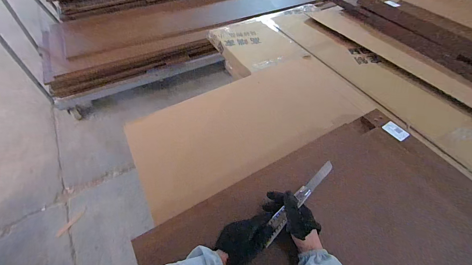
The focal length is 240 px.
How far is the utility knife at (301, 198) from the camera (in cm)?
48.7
